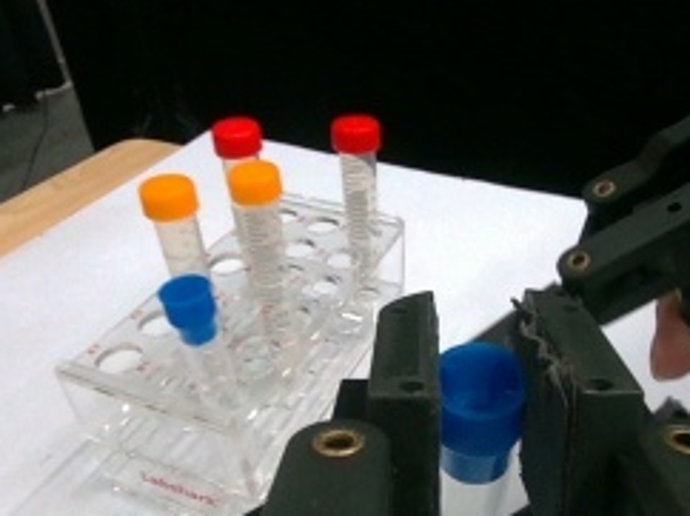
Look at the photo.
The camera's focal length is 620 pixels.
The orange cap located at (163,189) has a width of two centimetres.
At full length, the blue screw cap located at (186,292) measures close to two centimetres.
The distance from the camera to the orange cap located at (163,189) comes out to twenty-four centimetres.
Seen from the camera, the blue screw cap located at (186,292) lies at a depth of nineteen centimetres.
